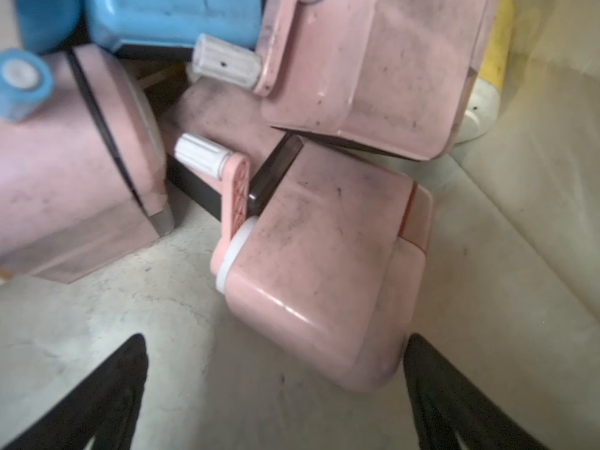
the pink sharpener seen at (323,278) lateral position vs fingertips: right by 0.016 m
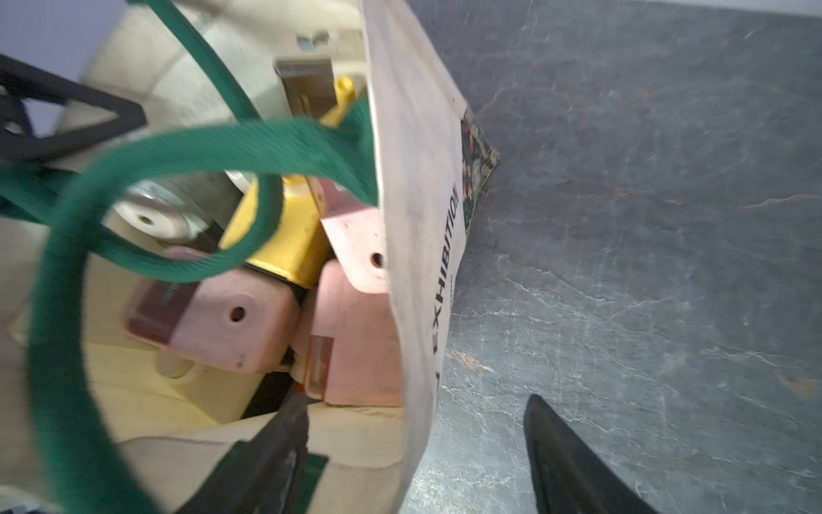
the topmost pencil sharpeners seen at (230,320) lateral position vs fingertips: left by 0.101 m
